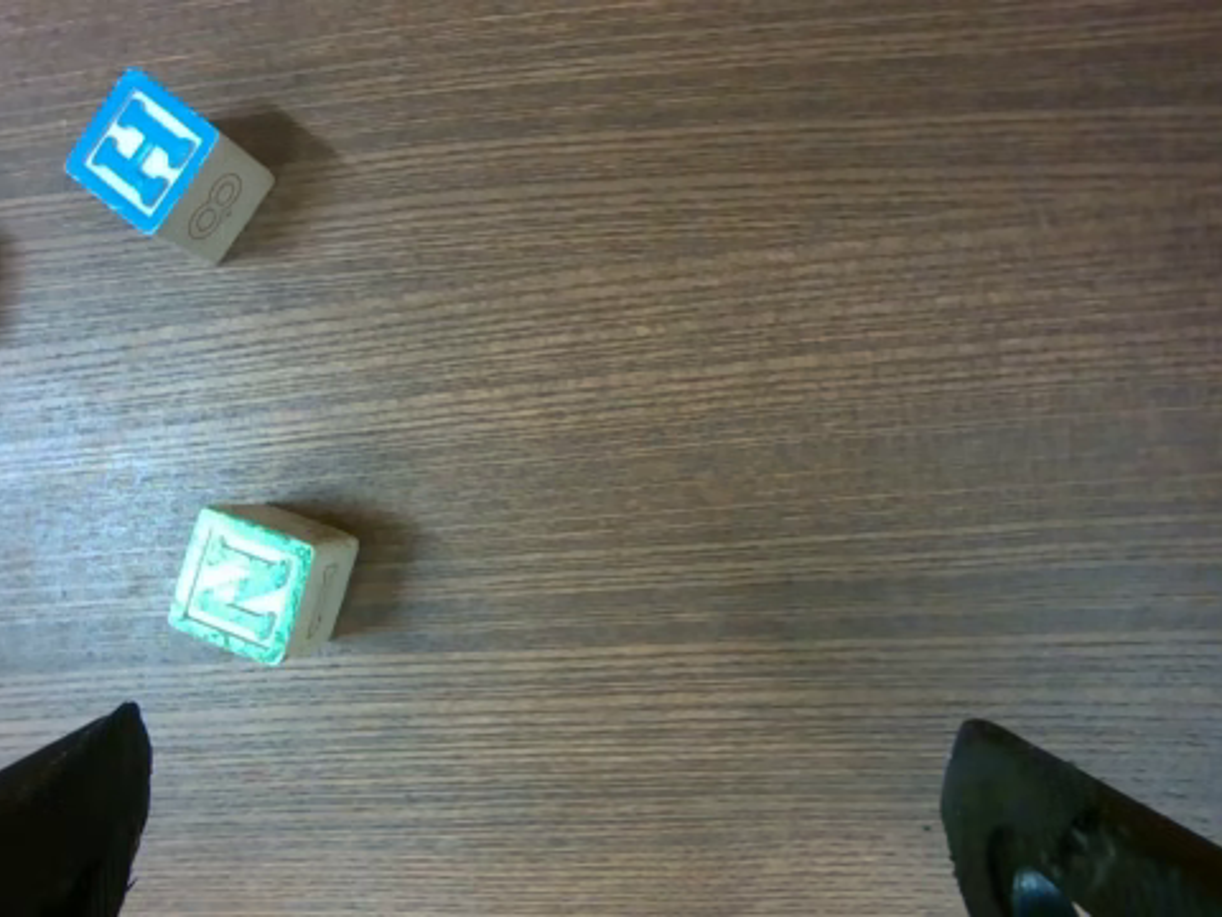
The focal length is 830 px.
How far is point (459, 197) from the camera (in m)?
0.214
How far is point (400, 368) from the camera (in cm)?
21.5
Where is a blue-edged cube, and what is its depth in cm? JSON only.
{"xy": [156, 161], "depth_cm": 19.1}
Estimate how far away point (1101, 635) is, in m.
0.193
